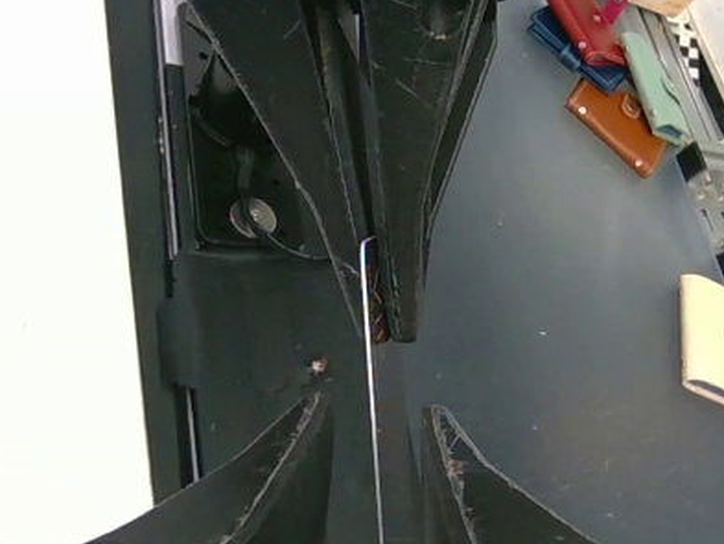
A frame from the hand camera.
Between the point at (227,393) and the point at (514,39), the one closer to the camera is the point at (227,393).
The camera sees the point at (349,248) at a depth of 14.8 cm.
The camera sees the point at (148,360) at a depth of 41.4 cm.
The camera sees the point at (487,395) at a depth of 49.3 cm.
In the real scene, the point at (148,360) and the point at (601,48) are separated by 52.4 cm, point to point.
